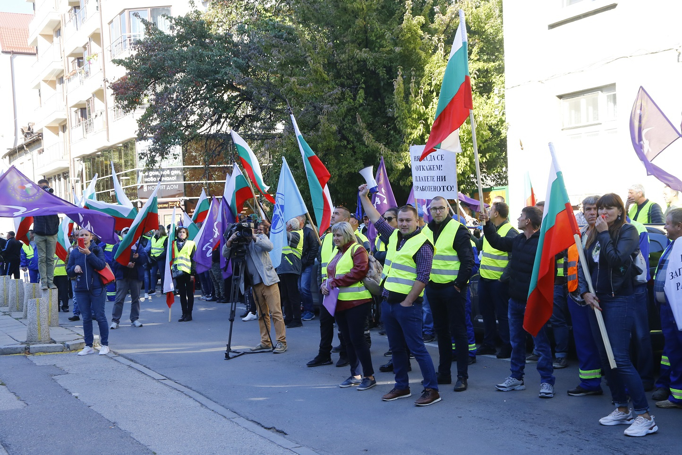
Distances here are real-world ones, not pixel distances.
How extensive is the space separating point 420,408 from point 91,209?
8.89 metres

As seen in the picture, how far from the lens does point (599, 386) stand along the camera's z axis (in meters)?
6.46

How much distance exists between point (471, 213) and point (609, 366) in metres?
9.40

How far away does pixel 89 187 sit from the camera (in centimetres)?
1608

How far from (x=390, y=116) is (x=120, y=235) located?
795cm

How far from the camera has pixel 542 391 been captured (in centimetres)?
644

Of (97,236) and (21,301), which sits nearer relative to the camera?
(97,236)

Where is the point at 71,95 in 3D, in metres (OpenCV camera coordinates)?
(-17.58, -8.58, 42.50)

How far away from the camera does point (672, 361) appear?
5965 millimetres

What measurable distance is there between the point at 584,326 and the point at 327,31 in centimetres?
1337

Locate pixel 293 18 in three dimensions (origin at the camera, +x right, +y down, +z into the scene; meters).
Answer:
(-1.53, -6.73, 21.02)

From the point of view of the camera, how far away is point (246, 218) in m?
9.71

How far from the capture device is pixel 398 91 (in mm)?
15797

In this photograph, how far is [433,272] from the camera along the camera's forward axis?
7074mm

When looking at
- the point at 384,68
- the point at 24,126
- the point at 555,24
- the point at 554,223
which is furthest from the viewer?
the point at 24,126

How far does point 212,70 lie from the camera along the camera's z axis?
20547 millimetres

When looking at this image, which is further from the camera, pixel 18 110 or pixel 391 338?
pixel 18 110

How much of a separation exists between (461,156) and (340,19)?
491 centimetres

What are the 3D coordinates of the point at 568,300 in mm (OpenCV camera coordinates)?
(2205, 703, 6316)

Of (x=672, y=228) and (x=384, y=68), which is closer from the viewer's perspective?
(x=672, y=228)

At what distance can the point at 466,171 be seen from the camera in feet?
54.3

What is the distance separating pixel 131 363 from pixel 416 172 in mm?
4734

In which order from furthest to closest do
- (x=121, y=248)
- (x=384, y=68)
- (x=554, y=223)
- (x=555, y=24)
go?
1. (x=384, y=68)
2. (x=555, y=24)
3. (x=121, y=248)
4. (x=554, y=223)
